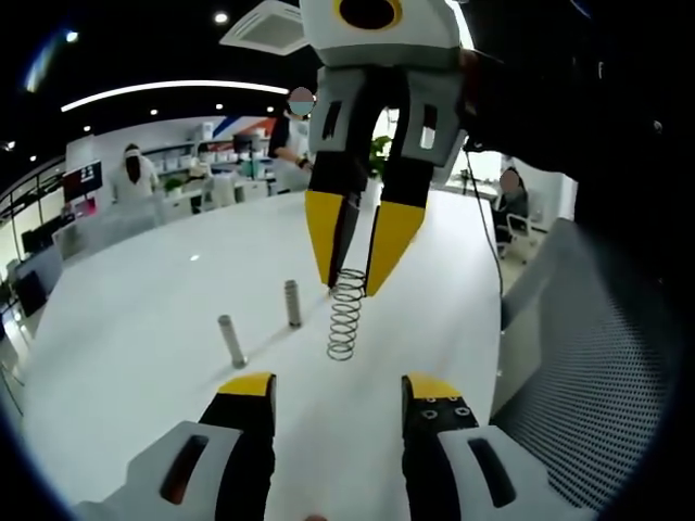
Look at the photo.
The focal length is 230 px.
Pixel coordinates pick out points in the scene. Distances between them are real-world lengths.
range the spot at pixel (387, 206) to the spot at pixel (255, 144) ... 4.261 m
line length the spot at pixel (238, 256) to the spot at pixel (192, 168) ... 3.602 m
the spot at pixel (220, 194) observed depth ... 2.478 m
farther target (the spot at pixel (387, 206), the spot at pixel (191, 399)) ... the spot at pixel (191, 399)
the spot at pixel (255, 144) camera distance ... 3.414 m
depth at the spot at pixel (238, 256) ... 0.455 m
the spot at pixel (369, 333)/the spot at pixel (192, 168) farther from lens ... the spot at pixel (192, 168)
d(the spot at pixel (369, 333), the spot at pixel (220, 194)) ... 2.907 m
